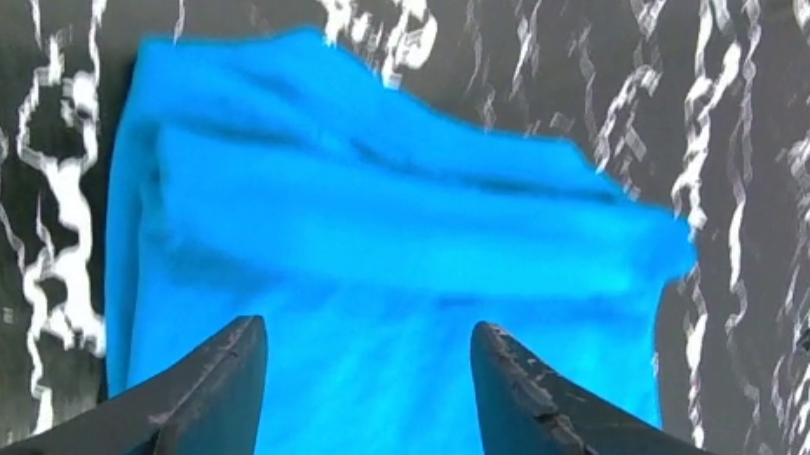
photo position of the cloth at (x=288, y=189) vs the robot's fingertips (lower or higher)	higher
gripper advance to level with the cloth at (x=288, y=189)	2.7 inches
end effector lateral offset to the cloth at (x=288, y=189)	1.0 inches to the left
